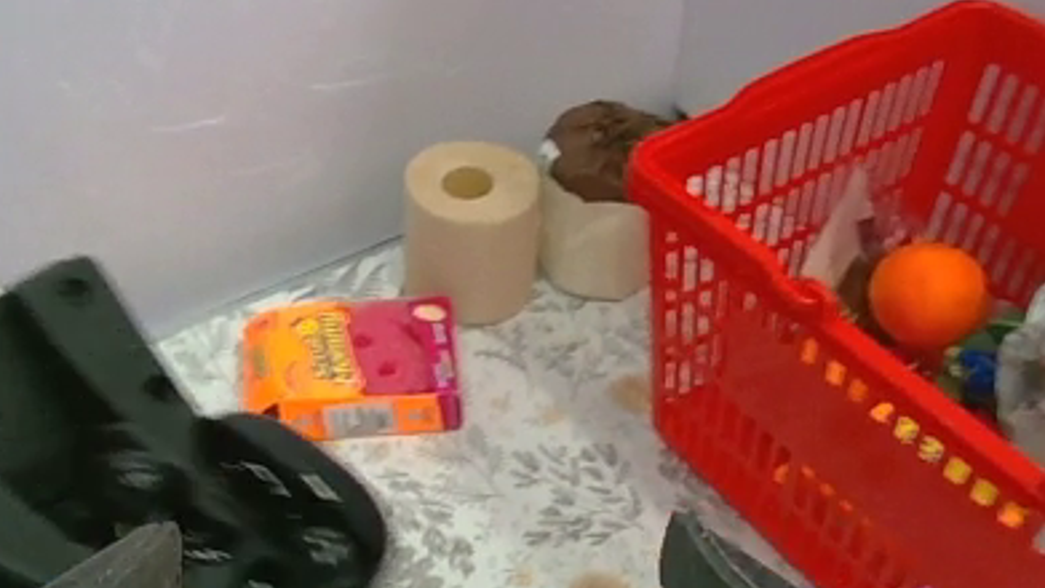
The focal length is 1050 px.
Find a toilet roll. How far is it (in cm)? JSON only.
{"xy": [474, 196], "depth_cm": 82.7}
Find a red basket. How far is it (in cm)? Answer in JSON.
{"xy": [1032, 151], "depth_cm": 70.9}
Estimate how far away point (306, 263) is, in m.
0.96
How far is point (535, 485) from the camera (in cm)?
75.0
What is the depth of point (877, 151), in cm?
73.5
